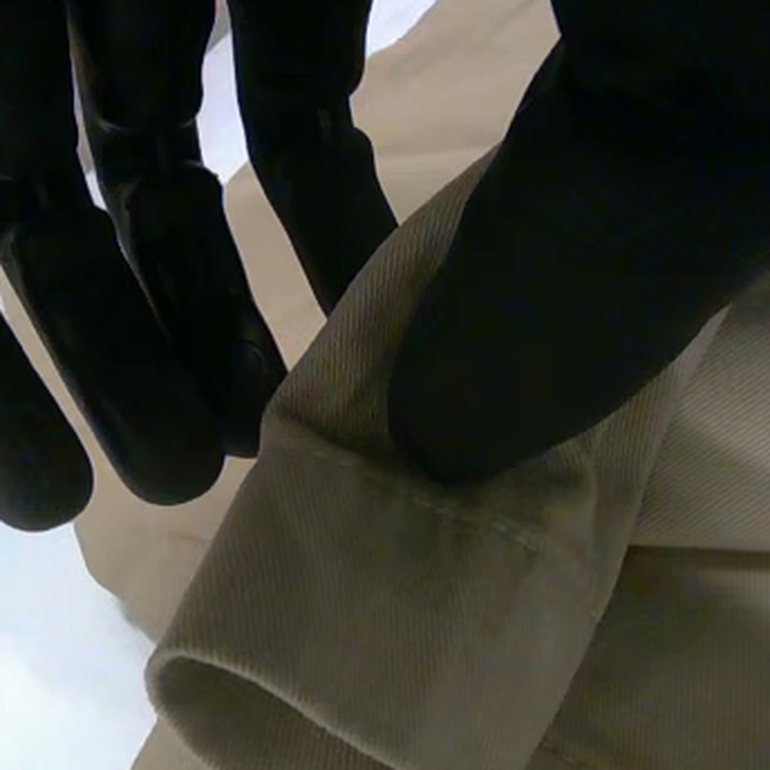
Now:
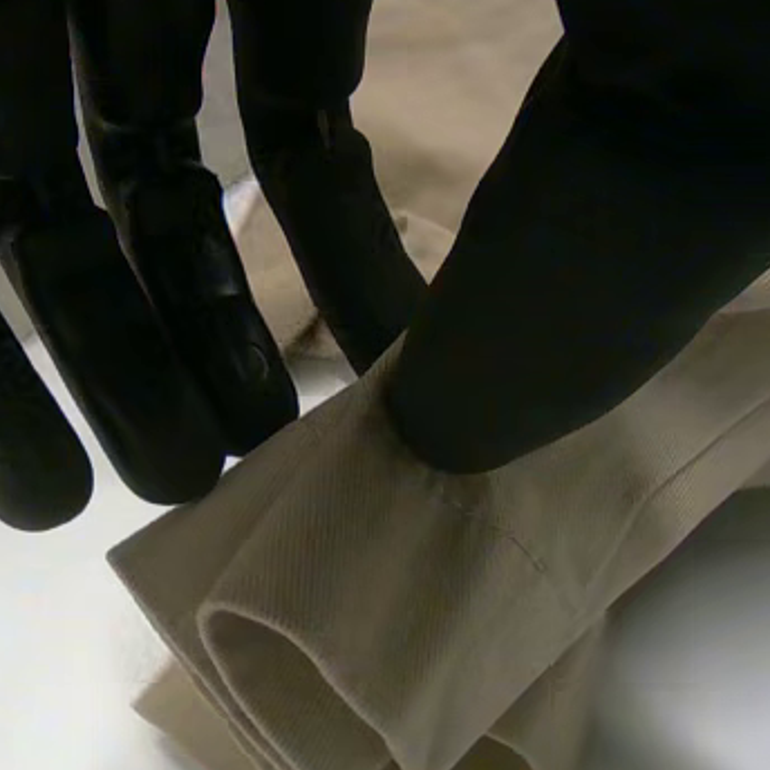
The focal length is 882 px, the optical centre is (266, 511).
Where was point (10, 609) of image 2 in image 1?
out of view
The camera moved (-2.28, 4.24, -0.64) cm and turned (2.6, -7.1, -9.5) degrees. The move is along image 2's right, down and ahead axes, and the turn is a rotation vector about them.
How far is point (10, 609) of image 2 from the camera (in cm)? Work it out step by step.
Same point in image 1: out of view, so can't triangulate
Depth by eye ≈ 36.3 cm
